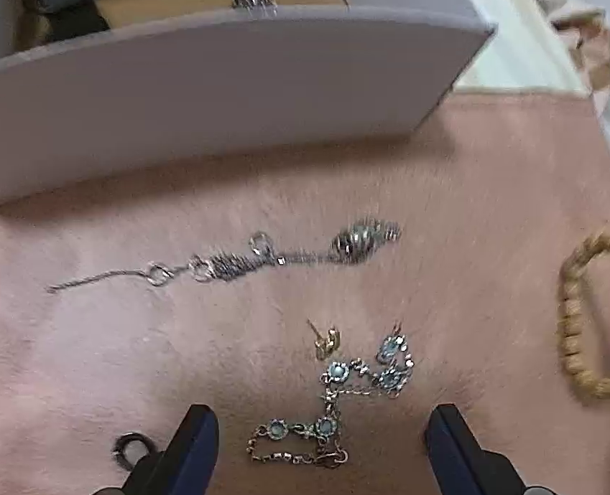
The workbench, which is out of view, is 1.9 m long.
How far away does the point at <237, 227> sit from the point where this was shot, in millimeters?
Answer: 157 mm
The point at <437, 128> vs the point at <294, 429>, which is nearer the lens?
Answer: The point at <294, 429>
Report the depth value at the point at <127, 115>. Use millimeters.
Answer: 123 mm
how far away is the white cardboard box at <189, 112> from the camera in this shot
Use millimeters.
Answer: 132 mm
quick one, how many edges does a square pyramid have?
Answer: A square pyramid has eight edges.
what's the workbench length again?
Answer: The workbench is 1.9 m long.
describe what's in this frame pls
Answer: Assorted jewelry, including a chain with pale blue stones, a silver-toned piece and tan beads, is laid out on a pinkish cloth in front of a pale box.
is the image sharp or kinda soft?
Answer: It's a bit soft and blurry, so fine details are smeared.
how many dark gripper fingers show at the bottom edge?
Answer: Two gripper fingers are visible.
